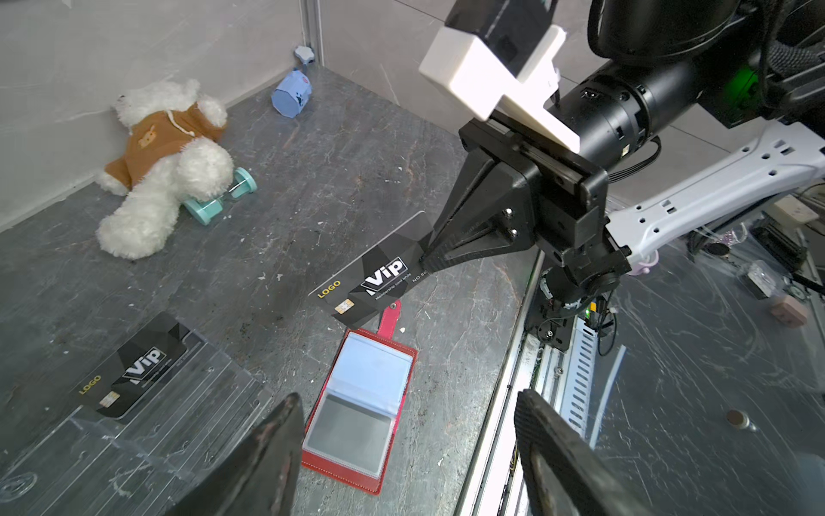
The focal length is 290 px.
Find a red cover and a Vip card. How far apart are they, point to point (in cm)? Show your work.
Red cover: at (371, 484), depth: about 32.6 cm
Vip card: at (379, 276), depth: about 18.7 cm
Gap across the image: about 23.6 cm
Depth gap = 32.6 - 18.7 = 13.9 cm
Distance = sqrt(gap across the image^2 + depth gap^2) = sqrt(23.6^2 + 13.9^2) = 27.4 cm
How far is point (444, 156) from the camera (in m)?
0.660
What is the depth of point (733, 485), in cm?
39.3
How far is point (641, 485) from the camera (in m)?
0.374
